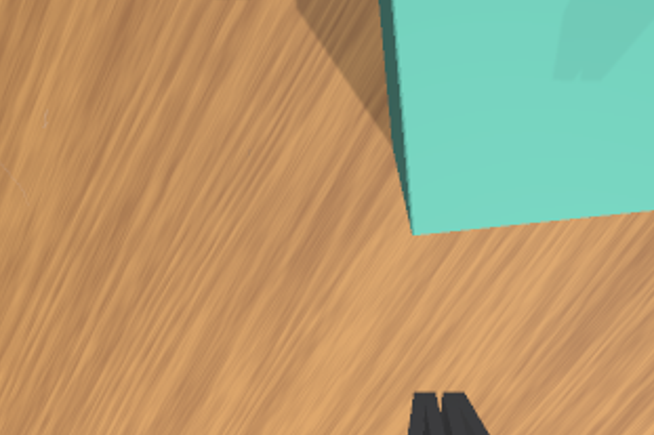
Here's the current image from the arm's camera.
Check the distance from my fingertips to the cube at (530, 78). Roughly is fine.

The distance separating the cube at (530, 78) from the fingertips is 5 cm.

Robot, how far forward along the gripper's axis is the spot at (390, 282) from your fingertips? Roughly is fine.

The approach depth from the fingertips to the spot at (390, 282) is about 7 cm.

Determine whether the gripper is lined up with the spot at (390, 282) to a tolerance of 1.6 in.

yep

